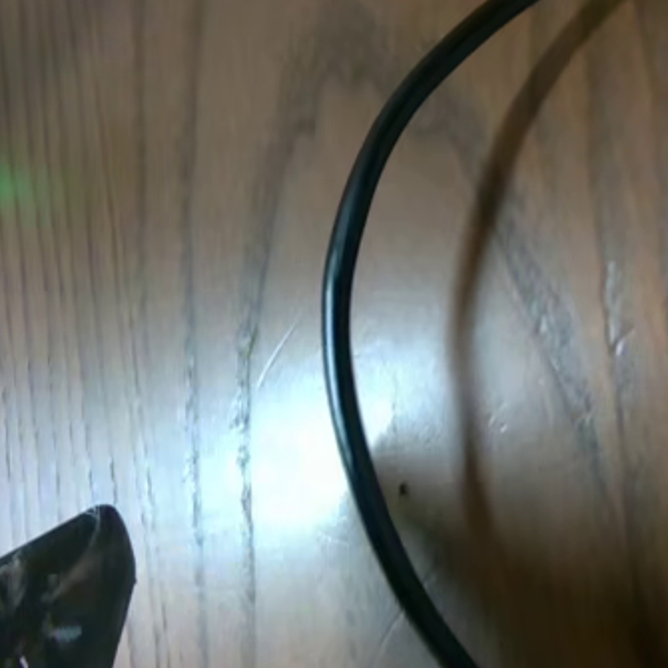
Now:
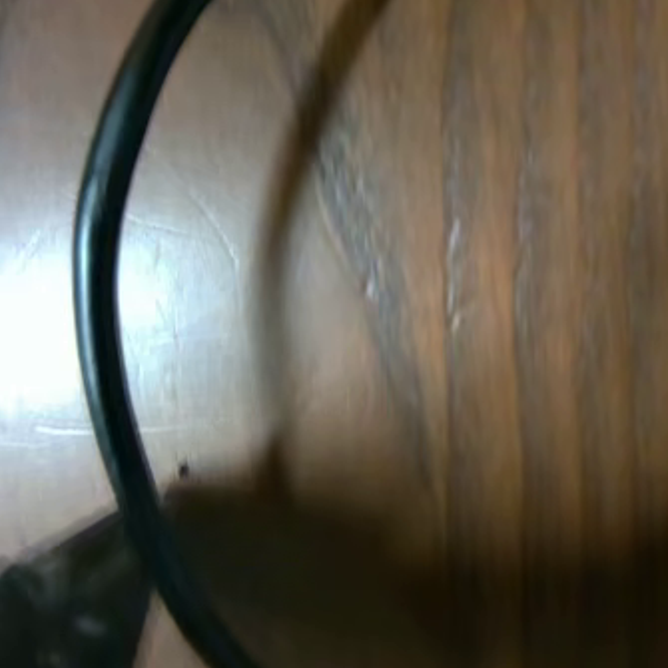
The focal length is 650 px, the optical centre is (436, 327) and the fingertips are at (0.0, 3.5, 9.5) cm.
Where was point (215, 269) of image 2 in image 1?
[422, 325]
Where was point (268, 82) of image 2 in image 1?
[455, 181]
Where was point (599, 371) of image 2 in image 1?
out of view
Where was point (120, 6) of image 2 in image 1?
[353, 147]
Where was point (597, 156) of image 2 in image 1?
out of view
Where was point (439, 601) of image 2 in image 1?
[627, 609]
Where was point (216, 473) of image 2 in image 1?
[428, 491]
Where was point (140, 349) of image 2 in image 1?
[370, 394]
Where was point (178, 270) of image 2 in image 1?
[395, 328]
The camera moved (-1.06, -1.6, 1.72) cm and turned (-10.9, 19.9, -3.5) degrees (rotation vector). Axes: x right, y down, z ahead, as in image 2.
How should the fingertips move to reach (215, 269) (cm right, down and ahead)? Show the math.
In image 1: (422, 325)
Lens distortion: small
With the camera's turn undone = (422, 325) rotated by (10.9, -19.9, 3.5) degrees = (186, 185)
Disparity in y = 185 − 269 = -84 px
Pixels from centre = 185 − 327 = -142 px
Depth = (focal length × move down − pixels from centre × move ahead) ÷ disparity = (650 × (-1.6) − (-142) × 1.72) ÷ (-84) = (-1040 − (-244.24)) ÷ (-84) = -795.76 ÷ (-84) = 9.5 cm
Right of the camera = (x − centre x) × depth ÷ focal length = (215 − 436) × 9.5 ÷ 650 = -3.2 cm
Down from the camera = (y − centre y) × depth ÷ focal length = (269 − 327) × 9.5 ÷ 650 = -0.8 cm
Offset = (right, down, depth) − fingertips = (-3.2, -0.8, 9.5) − (0.0, 3.5, 9.5) = (-3.2, -4.3, 0.0) cm
Would the fingertips close on that exact spot? no
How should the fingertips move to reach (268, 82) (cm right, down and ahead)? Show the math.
In image 1: (455, 181)
Lens distortion: small
With the camera's turn undone = (455, 181) rotated by (10.9, -19.9, 3.5) degrees = (229, 25)
Disparity in y = 25 − 82 = -57 px
Pixels from centre = 25 − 327 = -302 px
Depth = (focal length × move down − pixels from centre × move ahead) ÷ disparity = (650 × (-1.6) − (-302) × 1.72) ÷ (-57) = (-1040 − (-519.44)) ÷ (-57) = -520.56 ÷ (-57) = 9.1 cm
Right of the camera = (x − centre x) × depth ÷ focal length = (268 − 436) × 9.1 ÷ 650 = -2.4 cm
Down from the camera = (y − centre y) × depth ÷ focal length = (82 − 327) × 9.1 ÷ 650 = -3.4 cm
Offset = (right, down, depth) − fingertips = (-2.4, -3.4, 9.1) − (0.0, 3.5, 9.5) = (-2.4, -6.9, -0.4) cm
Would the fingertips close on that exact spot? no
